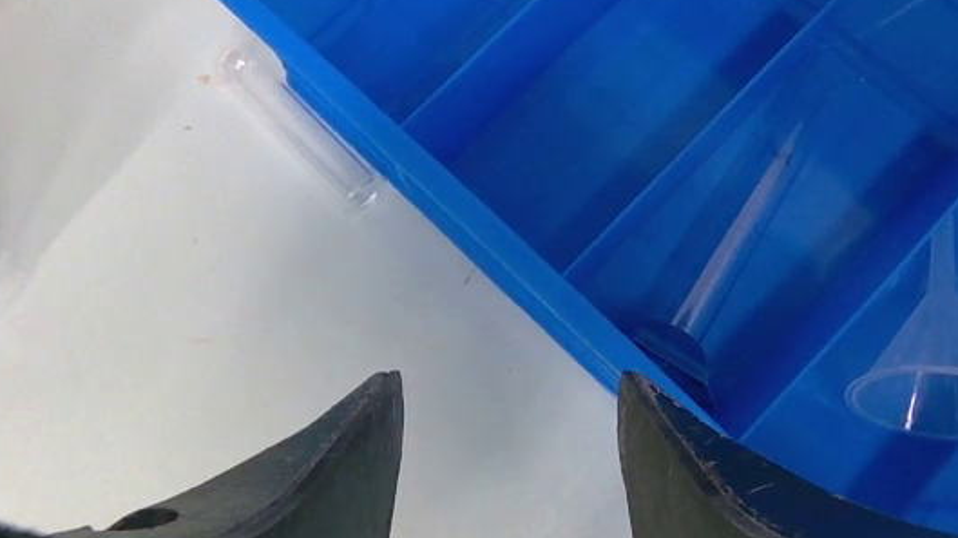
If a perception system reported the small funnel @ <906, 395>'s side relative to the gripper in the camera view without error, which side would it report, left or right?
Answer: Right
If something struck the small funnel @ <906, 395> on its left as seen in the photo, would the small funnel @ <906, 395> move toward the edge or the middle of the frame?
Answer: The edge
